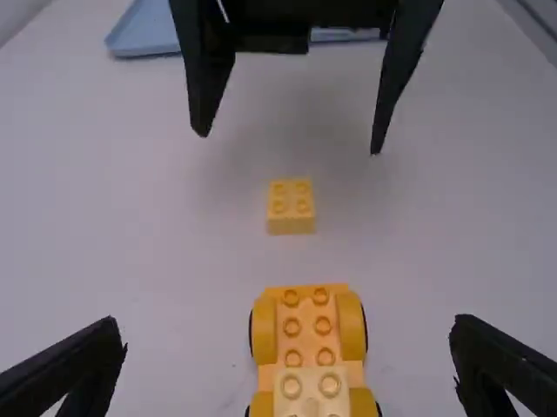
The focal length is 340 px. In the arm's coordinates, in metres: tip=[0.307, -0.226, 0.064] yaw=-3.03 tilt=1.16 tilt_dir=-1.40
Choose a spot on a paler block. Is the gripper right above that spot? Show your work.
Paler block: at (311, 393)
Where the gripper would land: (309, 389)
Gap right in the image ≈ 0.000 m
Gap up in the image ≈ -0.002 m
Image right, in the arm's axes = (cos(yaw), sin(yaw)) = (cos(-3.03), sin(-3.03)) = (-0.994, -0.111)
Image up, in the arm's axes = (-sin(yaw), cos(yaw)) = (0.111, -0.994)
Move = gap right × image right + gap up × image up = 0.000 × (-0.994, -0.111) + (-0.002) × (0.111, -0.994) = (0.000, 0.002) m
Target = tip + move = (0.307, -0.226) + (0.000, 0.002) = (0.307, -0.224) m
Distance to move = √(0.000² + 0.002²) = 0.002 m
Lined up (within 0.02 m)? 0.002 < 0.02, so yes
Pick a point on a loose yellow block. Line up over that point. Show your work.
Loose yellow block: at (291, 208)
Where the gripper would land: (309, 389)
Gap right in the image ≈ -0.007 m
Gap up in the image ≈ 0.115 m
Image right, in the arm's axes = (cos(yaw), sin(yaw)) = (cos(-3.03), sin(-3.03)) = (-0.994, -0.111)
Image up, in the arm's axes = (-sin(yaw), cos(yaw)) = (0.111, -0.994)
Move = gap right × image right + gap up × image up = -0.007 × (-0.994, -0.111) + 0.115 × (0.111, -0.994) = (0.020, -0.114) m
Target = tip + move = (0.307, -0.226) + (0.020, -0.114) = (0.327, -0.340) m
Distance to move = √(0.020² + (-0.114)²) = 0.116 m
Lined up before moving (within 0.02 m)? 0.116 ≥ 0.02, so no
